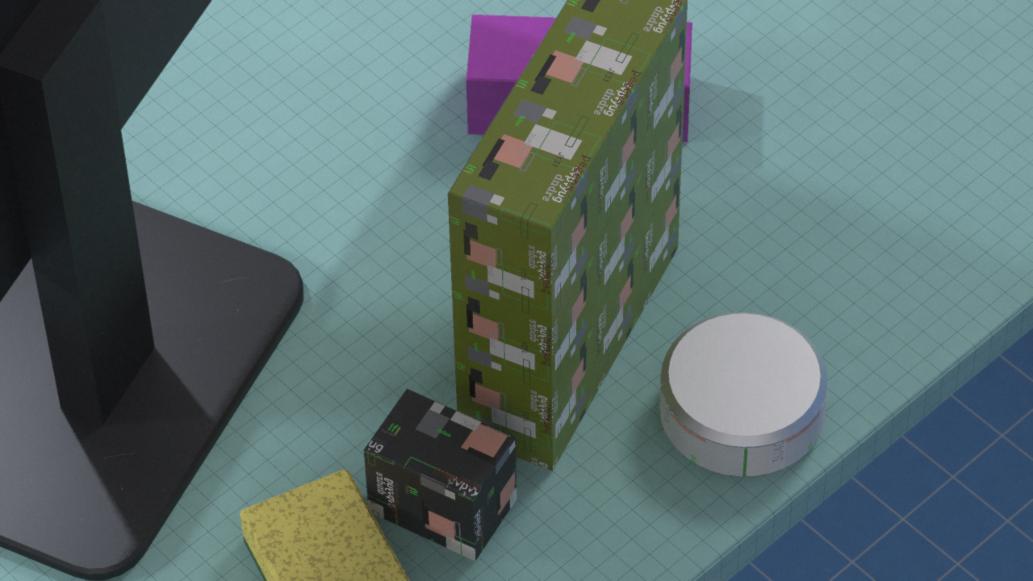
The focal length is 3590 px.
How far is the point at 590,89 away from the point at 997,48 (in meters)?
0.364

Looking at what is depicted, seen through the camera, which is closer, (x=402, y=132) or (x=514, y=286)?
(x=514, y=286)

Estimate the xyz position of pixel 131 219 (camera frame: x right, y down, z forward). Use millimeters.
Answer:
(-191, -35, 1780)

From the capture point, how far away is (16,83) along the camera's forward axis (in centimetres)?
163.5

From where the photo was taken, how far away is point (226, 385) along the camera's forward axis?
1853 mm

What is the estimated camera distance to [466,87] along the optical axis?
1.987m

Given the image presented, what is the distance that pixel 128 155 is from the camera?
6.432 feet

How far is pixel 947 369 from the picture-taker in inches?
73.52

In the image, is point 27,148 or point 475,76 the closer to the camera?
point 27,148

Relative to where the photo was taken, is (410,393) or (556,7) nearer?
(410,393)

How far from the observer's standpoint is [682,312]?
1891 millimetres

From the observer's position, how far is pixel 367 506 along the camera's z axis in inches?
70.36

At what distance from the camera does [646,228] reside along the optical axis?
6.027 feet

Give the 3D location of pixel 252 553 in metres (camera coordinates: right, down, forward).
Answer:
(-0.132, 0.132, 1.795)

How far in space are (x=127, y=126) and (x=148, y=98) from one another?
0.074 ft

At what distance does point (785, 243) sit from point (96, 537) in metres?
0.403

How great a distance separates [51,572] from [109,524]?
0.037 m
